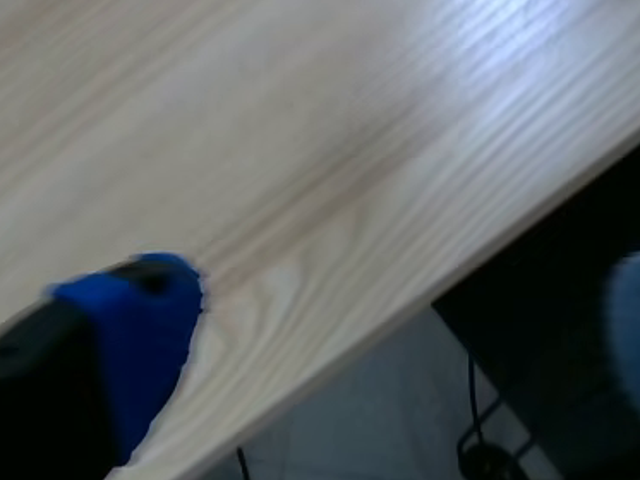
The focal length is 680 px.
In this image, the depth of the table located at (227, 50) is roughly 24.5 cm.
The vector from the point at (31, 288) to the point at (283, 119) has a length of 10.7 cm.
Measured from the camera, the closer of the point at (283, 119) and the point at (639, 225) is the point at (283, 119).
